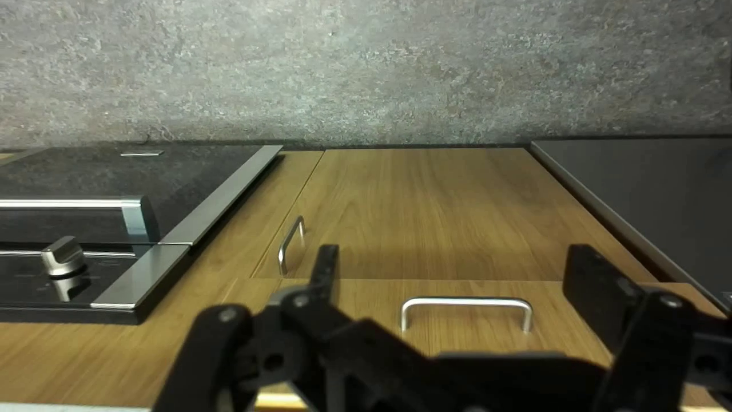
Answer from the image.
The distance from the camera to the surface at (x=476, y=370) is 3.6 inches.
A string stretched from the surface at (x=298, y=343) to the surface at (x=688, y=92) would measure 47.1 inches.
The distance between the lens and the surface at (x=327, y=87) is 39.8 inches.
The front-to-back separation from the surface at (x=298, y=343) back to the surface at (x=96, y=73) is 36.4 inches.
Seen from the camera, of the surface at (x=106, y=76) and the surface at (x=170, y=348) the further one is the surface at (x=106, y=76).
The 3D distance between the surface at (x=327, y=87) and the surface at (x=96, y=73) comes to 22.6 inches.
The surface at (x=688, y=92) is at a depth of 38.5 inches.
